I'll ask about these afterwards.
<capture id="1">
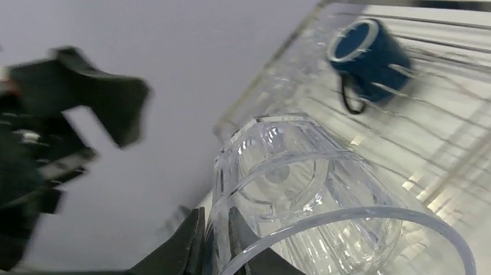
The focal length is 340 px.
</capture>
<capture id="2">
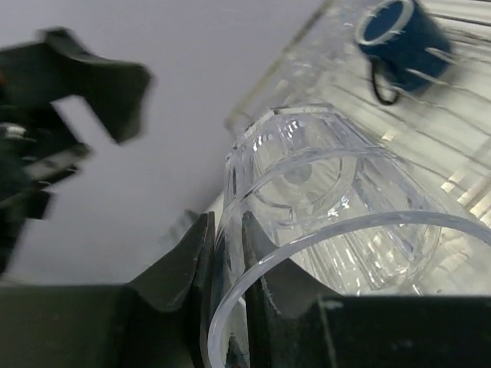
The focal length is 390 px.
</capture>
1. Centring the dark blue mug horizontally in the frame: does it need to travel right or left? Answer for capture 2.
Left.
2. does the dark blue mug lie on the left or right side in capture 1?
Right.
